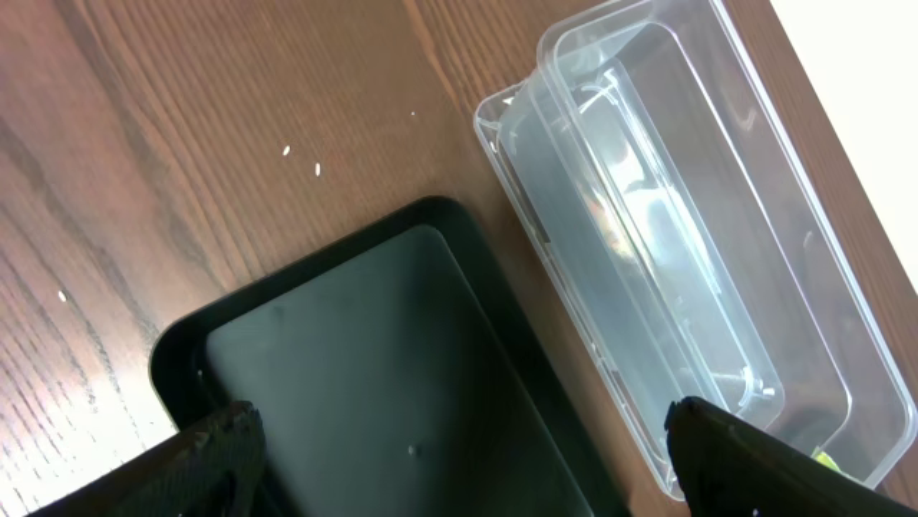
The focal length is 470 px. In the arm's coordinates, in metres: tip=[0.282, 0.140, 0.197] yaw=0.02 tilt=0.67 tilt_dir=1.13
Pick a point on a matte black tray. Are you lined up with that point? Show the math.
Matte black tray: pixel (375, 345)
Where the gripper would land if lowered vertically: (350, 355)
Offset right in the picture: about 0.014 m
Offset up in the picture: about 0.007 m
Picture right, in the arm's axes = (cos(yaw), sin(yaw)) = (cos(0.02), sin(0.02)) = (1.000, 0.020)
Picture up, in the arm's axes = (-sin(yaw), cos(yaw)) = (-0.020, 1.000)
Move = offset right * picture right + offset up * picture up = 0.014 * (1.000, 0.020) + 0.007 * (-0.020, 1.000) = (0.014, 0.007) m
New position = tip + move = (0.282, 0.140) + (0.014, 0.007) = (0.296, 0.147) m
Length of the move = sqrt(0.014^2 + 0.007^2) = 0.016 m
Lined up (within 0.02 m)? 0.016 < 0.02, so yes
